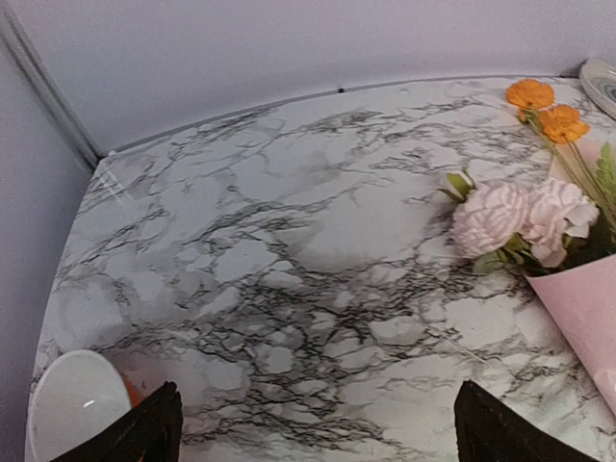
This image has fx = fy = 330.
The vector from the point at x=486, y=335 to the white roll at x=76, y=415 has a length of 32 cm.
Along the camera's viewing axis, the point at x=146, y=252 is 31 cm out.
The photo places the white roll at x=76, y=415 at a depth of 18 cm.
